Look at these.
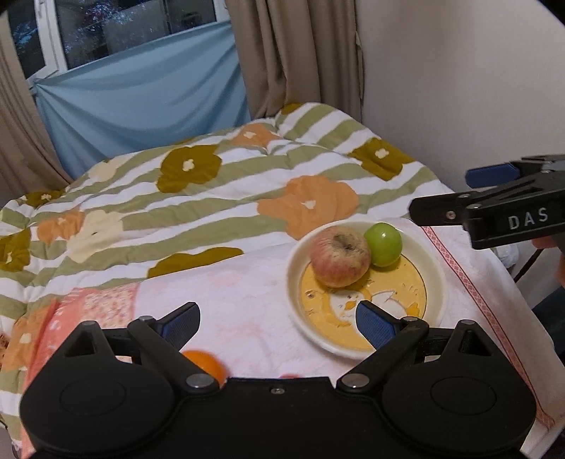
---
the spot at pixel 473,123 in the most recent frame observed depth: 66.5 cm.
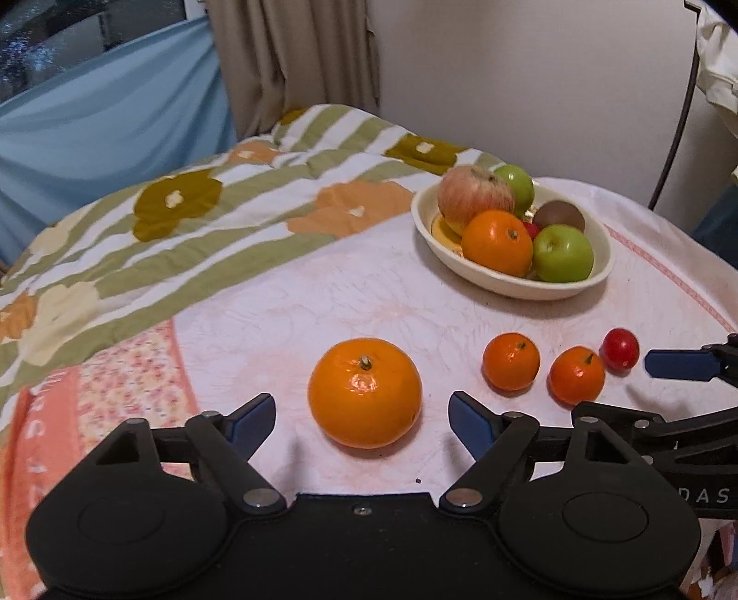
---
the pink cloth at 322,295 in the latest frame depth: 27.3 cm.
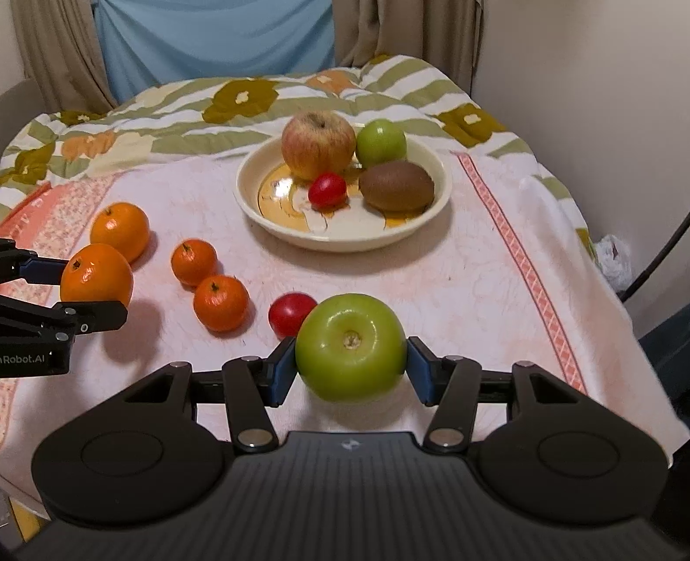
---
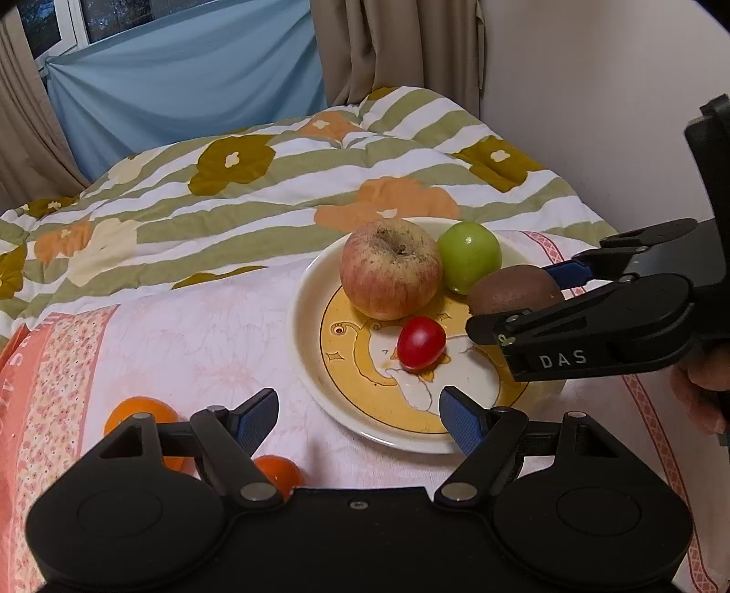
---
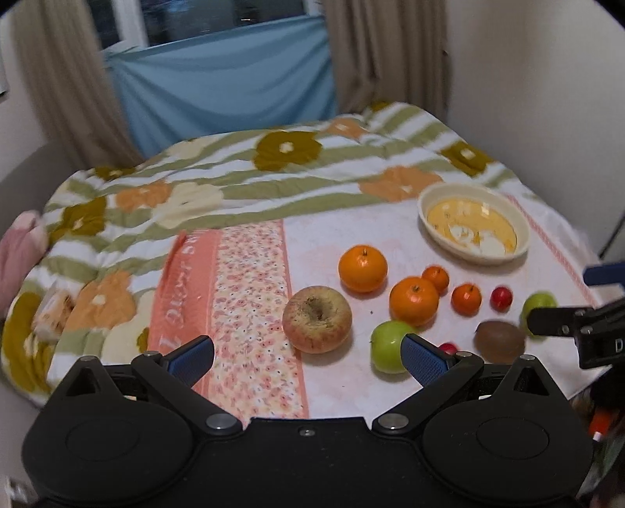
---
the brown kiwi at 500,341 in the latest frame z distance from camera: 25.9 cm.
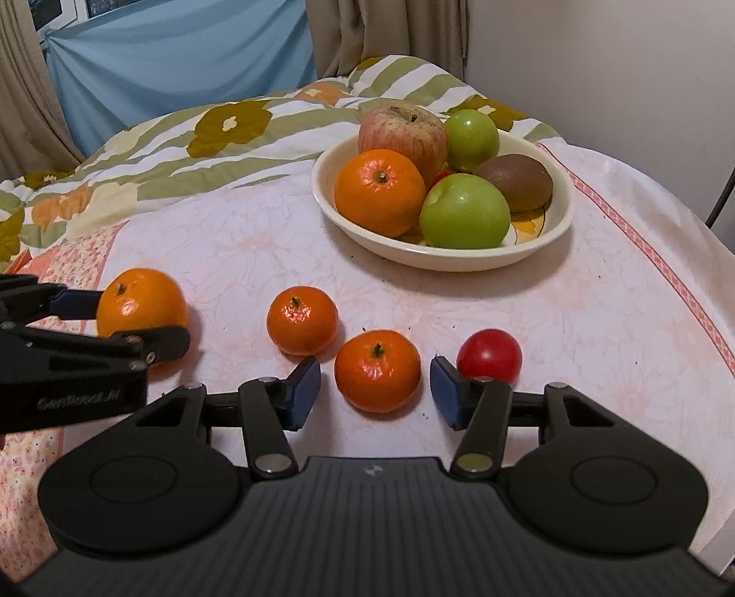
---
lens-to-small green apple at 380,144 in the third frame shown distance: 29.3 cm.
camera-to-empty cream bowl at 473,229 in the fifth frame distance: 41.7 cm.
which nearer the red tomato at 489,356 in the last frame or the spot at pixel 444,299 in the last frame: The red tomato at 489,356 in the last frame.
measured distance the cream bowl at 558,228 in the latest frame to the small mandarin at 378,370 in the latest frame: 13.9 cm.
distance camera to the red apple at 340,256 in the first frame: 27.3 cm.
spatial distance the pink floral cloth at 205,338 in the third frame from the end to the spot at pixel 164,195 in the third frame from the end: 73.3 cm.
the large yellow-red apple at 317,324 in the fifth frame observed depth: 27.8 cm.
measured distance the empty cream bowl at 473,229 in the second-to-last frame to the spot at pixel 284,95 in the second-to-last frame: 134.7 cm.
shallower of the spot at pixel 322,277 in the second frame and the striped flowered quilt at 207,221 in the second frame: The spot at pixel 322,277 in the second frame.
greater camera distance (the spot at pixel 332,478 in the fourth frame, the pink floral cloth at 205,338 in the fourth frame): The pink floral cloth at 205,338 in the fourth frame.
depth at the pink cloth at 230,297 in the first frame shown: 32.8 cm.
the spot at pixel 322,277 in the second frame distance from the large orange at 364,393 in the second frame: 14.7 cm.
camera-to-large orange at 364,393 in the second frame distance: 16.2 cm.
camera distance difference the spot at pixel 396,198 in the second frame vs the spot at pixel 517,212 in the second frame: 39.3 cm.
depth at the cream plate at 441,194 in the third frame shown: 26.1 cm.
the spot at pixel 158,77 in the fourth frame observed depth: 92.3 cm.
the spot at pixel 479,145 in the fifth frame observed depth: 117.7 cm.
